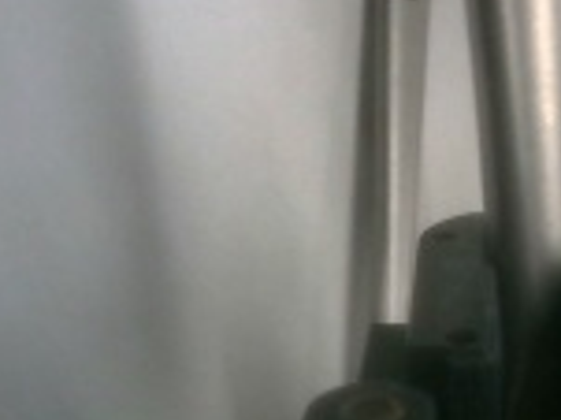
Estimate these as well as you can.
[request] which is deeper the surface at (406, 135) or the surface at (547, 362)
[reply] The surface at (406, 135) is the farther one.
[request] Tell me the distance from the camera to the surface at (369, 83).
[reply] 5.8 inches or so.
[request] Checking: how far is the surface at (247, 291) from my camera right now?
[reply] The camera is 4.9 inches from the surface at (247, 291).
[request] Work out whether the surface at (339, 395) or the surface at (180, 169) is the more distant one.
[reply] It would be the surface at (180, 169).
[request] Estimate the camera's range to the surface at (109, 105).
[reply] The depth is 4.7 inches.
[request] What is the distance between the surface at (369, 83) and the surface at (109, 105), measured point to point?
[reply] ~1.9 inches
